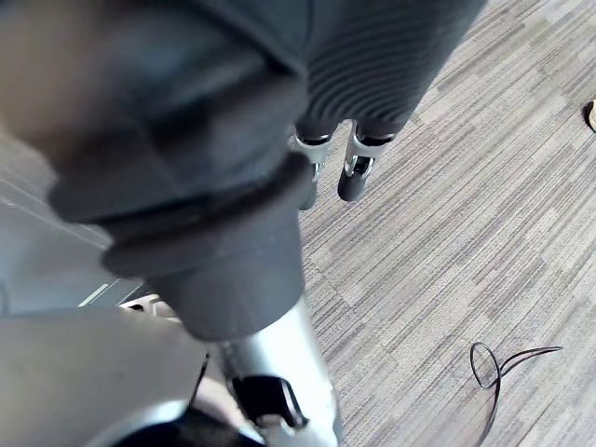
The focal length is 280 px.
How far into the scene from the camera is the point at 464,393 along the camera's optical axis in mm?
600

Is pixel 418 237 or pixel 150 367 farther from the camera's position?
pixel 418 237

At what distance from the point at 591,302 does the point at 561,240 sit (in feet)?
0.537

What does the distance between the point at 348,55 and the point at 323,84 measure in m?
0.012

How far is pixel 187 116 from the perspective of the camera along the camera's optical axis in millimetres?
43

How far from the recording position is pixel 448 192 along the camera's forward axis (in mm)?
702

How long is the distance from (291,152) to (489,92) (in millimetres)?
990

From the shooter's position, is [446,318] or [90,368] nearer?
[90,368]

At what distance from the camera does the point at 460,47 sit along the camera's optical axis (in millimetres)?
808

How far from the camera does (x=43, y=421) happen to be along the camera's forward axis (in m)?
0.109

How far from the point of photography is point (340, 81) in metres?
0.068

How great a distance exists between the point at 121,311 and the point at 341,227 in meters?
0.540

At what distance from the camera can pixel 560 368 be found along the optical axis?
632 millimetres

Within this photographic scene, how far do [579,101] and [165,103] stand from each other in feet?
4.029

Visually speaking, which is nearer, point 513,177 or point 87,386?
point 87,386

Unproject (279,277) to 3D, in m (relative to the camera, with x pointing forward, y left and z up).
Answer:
(0.061, 0.002, -0.009)

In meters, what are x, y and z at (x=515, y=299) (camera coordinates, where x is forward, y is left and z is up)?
(0.658, -0.530, -0.154)

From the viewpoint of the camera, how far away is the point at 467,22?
6.1 cm

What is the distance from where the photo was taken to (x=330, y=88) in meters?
0.071

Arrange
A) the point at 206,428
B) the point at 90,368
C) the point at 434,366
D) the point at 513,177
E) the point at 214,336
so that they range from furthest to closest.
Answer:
the point at 513,177 > the point at 434,366 > the point at 90,368 > the point at 206,428 > the point at 214,336

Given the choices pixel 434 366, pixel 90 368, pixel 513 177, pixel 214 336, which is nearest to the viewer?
pixel 214 336

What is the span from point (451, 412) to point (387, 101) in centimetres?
72.7

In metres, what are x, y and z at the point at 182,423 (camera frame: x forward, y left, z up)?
(0.101, 0.038, -0.068)
